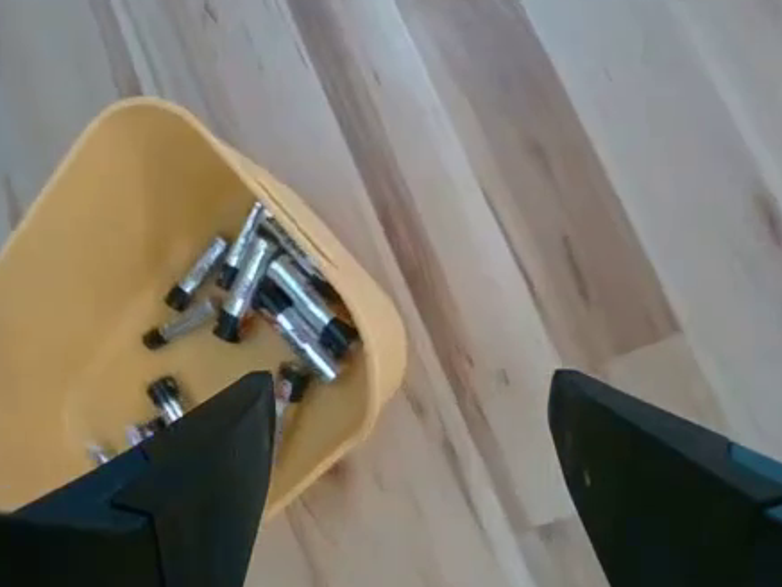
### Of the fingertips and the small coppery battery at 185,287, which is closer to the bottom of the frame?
The fingertips

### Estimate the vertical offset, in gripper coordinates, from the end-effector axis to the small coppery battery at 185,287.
3.6 centimeters down

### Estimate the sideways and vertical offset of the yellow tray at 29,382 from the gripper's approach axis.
17.0 centimeters left; 7.9 centimeters down

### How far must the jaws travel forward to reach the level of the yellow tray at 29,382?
About 14.5 centimeters

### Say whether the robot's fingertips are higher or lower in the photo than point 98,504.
Higher

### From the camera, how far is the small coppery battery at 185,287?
About 27.1 centimeters

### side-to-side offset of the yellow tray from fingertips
17.0 centimeters left

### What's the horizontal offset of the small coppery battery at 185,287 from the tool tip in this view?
9.5 centimeters left

